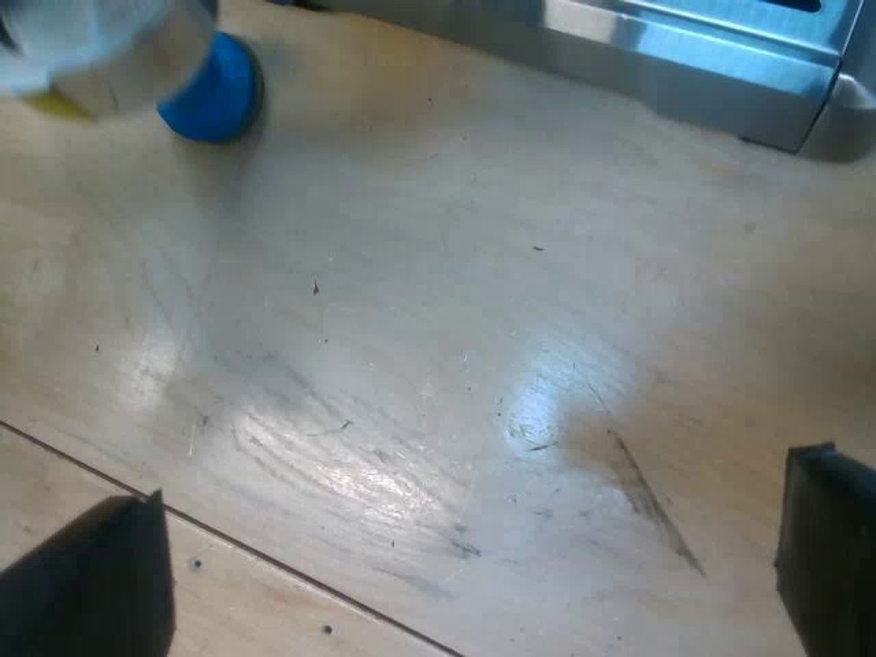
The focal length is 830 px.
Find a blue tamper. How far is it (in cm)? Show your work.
Location: (212, 88)
Endpoints: (187, 139), (254, 54)
Size in pixels = sqrt((254 - 187)**2 + (139 - 54)**2) = 108 px
Actual size ~ 5.0 cm
Depth = focal length * actual size / size in pixels = 830 * 5.0 / 108 = 38.4 cm
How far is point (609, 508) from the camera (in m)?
0.347
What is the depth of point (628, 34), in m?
0.296
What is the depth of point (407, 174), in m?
0.373
